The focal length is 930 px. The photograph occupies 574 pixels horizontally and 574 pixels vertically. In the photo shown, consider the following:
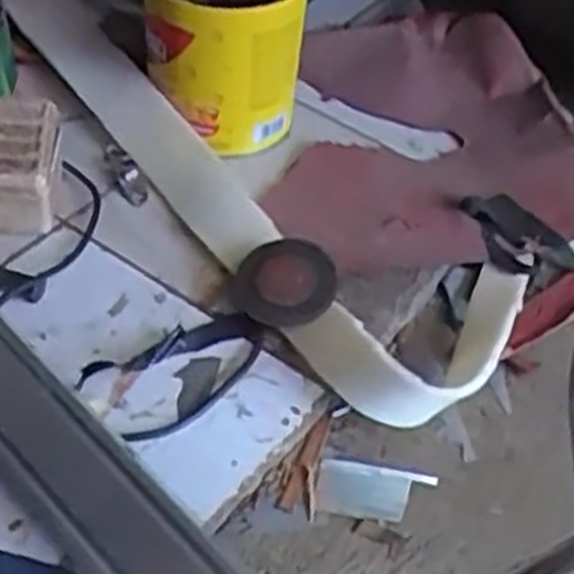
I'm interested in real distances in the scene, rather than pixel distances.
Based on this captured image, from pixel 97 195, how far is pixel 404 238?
0.283 metres

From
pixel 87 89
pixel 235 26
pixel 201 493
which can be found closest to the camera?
pixel 201 493

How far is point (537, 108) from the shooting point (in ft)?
3.186

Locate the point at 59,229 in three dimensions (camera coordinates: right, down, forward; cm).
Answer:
(-19.8, -5.0, 80.8)

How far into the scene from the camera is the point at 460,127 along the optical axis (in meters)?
0.952

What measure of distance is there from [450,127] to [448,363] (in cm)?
28.7

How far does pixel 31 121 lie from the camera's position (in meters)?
0.772

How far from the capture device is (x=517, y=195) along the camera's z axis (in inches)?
36.89

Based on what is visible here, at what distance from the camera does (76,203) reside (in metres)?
0.837

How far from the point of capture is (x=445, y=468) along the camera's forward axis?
709mm

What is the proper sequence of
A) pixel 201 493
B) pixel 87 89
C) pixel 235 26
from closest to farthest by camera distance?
1. pixel 201 493
2. pixel 235 26
3. pixel 87 89

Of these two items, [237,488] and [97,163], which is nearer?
[237,488]

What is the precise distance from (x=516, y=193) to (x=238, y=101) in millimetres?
296

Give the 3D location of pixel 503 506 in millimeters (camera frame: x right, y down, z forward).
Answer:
(162, 164, 688)

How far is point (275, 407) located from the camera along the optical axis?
71.1 cm

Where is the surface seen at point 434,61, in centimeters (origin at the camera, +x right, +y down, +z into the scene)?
(15.2, -23.1, 97.0)

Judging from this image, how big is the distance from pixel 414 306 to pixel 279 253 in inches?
5.17

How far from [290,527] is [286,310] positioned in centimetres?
17.7

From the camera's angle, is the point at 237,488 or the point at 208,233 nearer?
the point at 237,488

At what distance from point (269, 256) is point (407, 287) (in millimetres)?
125

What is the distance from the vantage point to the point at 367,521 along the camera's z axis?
0.669m

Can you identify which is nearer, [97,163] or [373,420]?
[373,420]

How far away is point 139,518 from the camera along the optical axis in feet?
1.907
